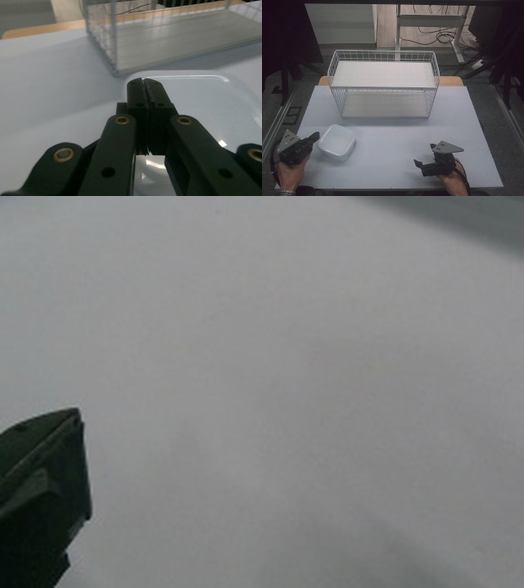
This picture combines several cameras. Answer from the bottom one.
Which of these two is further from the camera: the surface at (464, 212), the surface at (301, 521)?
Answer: The surface at (464, 212).
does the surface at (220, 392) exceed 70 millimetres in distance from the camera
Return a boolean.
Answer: True
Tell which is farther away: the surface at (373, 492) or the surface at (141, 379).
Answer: The surface at (141, 379).
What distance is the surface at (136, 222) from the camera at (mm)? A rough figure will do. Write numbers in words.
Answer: Two hundred forty-six millimetres.
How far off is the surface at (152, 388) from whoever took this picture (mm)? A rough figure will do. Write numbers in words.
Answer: One hundred seventy-nine millimetres.
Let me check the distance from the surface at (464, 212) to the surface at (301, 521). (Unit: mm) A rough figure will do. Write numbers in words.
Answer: One hundred sixty-five millimetres.
